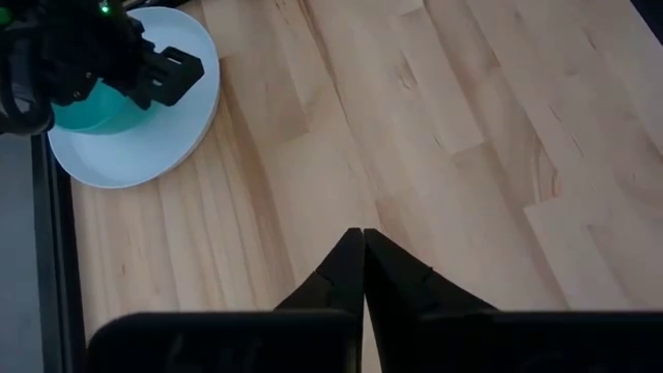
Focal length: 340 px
[request] The spot at pixel (623, 77) vs the spot at pixel (363, 254): is the first one farther from the camera? Answer yes or no.
[reply] Yes.
[request] Which has the lower depth value, the spot at pixel (473, 222) or the spot at pixel (48, 247)?
[reply] The spot at pixel (473, 222).
[request] What's the distance to the spot at pixel (201, 292) from the camera position? A rough figure will do. Don't use digits.
[reply] Thirty-nine centimetres.
[request] what depth is the spot at pixel (177, 60) at
A rough figure will do. Don't use digits.
[reply] Thirty-one centimetres.
[request] What's the distance between the spot at pixel (551, 152) and the spot at pixel (363, 254)? A rough figure will do. Don't use digits.
[reply] Thirty-five centimetres.
